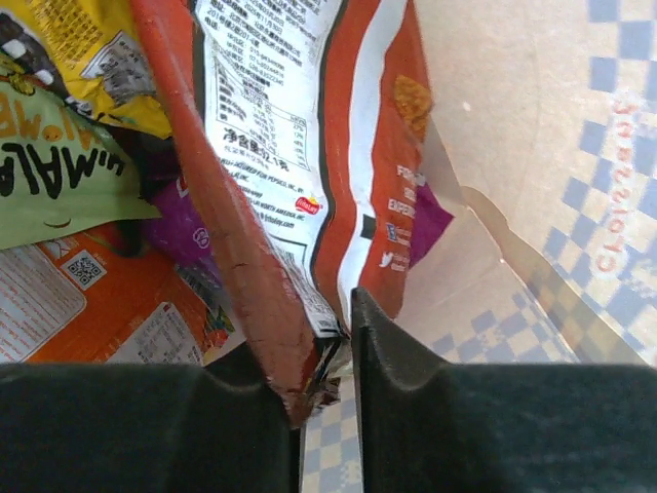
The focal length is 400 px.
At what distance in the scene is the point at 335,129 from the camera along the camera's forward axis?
0.477 feet

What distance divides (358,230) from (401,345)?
0.059 meters

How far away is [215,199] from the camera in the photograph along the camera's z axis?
8.2cm

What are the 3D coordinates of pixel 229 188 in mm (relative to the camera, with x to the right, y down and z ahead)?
(-22, -13, 82)

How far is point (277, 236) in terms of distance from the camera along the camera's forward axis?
104mm

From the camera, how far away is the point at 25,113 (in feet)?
0.453

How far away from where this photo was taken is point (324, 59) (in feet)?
0.477

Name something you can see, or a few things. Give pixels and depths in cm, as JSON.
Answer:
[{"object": "red-orange snack packet", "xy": [349, 123], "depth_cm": 15.3}]

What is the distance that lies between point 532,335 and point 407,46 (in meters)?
0.143

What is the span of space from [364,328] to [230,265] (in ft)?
0.127

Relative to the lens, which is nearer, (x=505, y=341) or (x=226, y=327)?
(x=505, y=341)

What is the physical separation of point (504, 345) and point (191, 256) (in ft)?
0.513

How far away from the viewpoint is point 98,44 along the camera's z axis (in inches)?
5.61

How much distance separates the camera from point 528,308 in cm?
19.3

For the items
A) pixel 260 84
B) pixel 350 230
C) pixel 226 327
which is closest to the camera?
pixel 260 84

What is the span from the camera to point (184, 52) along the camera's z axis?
89mm

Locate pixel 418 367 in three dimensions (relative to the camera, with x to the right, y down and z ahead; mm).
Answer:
(16, 22, 77)

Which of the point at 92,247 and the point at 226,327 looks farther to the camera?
the point at 226,327
